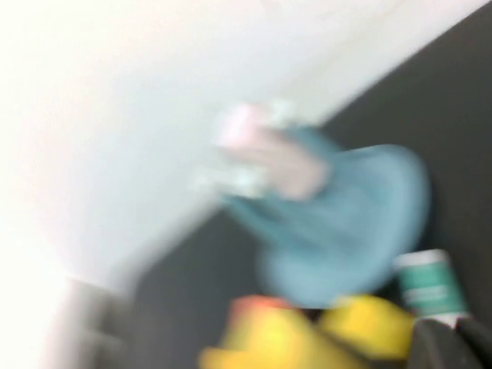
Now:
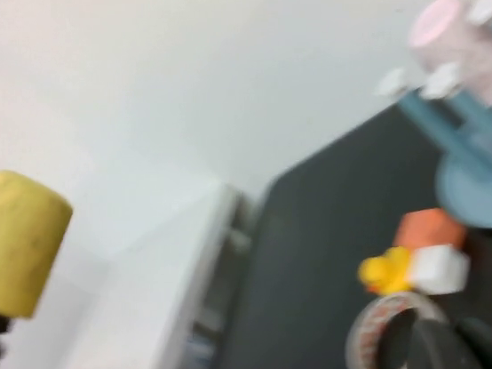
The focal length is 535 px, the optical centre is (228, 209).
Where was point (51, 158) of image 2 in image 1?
out of view
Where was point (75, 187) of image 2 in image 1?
out of view
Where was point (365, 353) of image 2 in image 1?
out of view
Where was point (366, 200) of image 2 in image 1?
[210, 288]
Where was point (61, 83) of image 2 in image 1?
out of view
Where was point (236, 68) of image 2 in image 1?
[74, 167]
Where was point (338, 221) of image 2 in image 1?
[187, 312]
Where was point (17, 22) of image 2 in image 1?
out of view
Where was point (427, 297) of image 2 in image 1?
out of view
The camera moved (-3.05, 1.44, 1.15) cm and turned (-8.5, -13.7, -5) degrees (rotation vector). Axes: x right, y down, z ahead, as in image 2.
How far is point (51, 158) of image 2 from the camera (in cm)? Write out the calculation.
Match in image 1: out of view, so can't triangulate
Depth ≈ 97.3 cm
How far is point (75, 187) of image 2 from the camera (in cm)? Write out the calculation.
Match in image 1: out of view, so can't triangulate
Depth ≈ 102.7 cm
